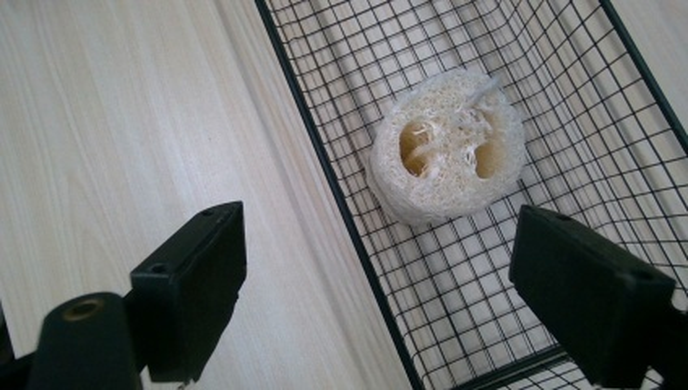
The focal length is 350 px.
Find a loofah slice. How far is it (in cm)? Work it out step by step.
Pixel: (447, 160)
Endpoints: (427, 80), (464, 213)
Apparent size = √((464 - 427)² + (213 - 80)²) = 138 px
Actual size ≈ 5.9 cm
Distance from the camera = focal length × actual size / apparent size = 350 × 5.9 / 138 = 15.0 cm
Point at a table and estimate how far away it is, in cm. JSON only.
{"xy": [120, 121], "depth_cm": 25.0}
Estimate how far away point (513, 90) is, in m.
0.23
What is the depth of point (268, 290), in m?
0.23
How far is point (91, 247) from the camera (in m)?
0.24
